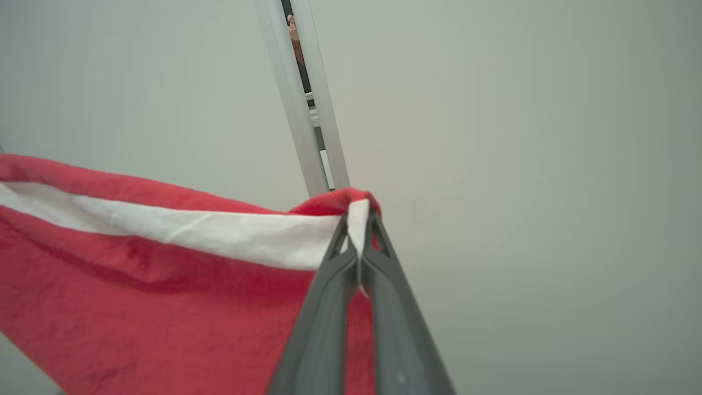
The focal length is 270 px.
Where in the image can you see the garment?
[137, 296]

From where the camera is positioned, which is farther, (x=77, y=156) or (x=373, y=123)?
(x=77, y=156)

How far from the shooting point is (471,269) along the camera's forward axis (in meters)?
0.466

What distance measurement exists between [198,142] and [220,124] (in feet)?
0.216

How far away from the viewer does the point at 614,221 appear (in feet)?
1.277

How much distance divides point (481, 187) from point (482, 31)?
22.0 cm

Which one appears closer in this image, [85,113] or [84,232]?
[84,232]

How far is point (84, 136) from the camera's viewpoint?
606mm

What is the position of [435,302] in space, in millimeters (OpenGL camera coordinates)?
(158, -197, -503)

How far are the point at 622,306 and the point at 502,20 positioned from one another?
0.482 meters

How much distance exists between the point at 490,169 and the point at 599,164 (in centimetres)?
14.5

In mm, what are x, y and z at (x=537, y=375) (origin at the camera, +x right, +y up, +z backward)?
(350, -338, -494)

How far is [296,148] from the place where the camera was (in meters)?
0.489

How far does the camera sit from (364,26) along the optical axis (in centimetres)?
39.9

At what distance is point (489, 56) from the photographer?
0.371 meters

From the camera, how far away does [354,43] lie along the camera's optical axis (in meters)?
0.410

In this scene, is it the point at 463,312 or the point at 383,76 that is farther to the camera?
the point at 463,312

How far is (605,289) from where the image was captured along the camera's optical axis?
1.377 feet
